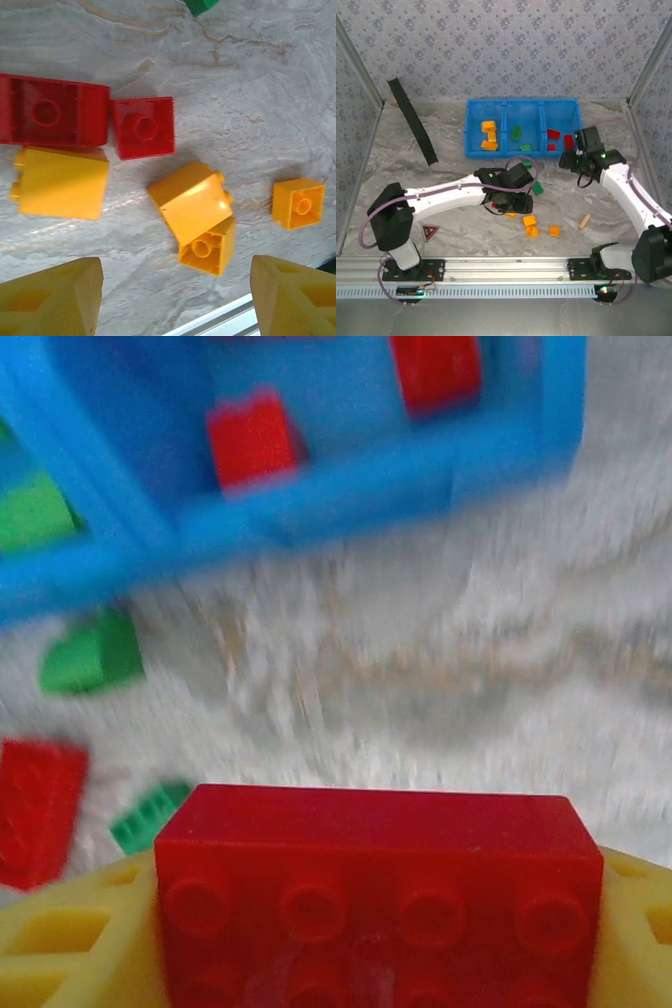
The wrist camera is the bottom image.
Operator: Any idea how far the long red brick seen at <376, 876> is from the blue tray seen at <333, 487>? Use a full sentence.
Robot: Measured in 3D, the distance from the long red brick seen at <376, 876> to the blue tray seen at <333, 487> is 146 mm.
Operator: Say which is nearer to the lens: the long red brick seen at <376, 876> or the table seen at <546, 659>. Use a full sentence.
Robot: Comparing the long red brick seen at <376, 876> with the table seen at <546, 659>, the nearer to the camera is the long red brick.
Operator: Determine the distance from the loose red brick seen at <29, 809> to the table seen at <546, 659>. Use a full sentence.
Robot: The vector from the loose red brick seen at <29, 809> to the table seen at <546, 659> has a length of 233 mm.
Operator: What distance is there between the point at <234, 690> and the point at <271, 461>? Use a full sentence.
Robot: From the point at <234, 690> to the point at <271, 461> it is 100 mm.
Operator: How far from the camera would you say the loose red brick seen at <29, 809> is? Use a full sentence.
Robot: The depth of the loose red brick seen at <29, 809> is 249 mm.
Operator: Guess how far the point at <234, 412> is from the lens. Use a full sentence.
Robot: Relative to the camera, the point at <234, 412> sits at a depth of 220 mm.
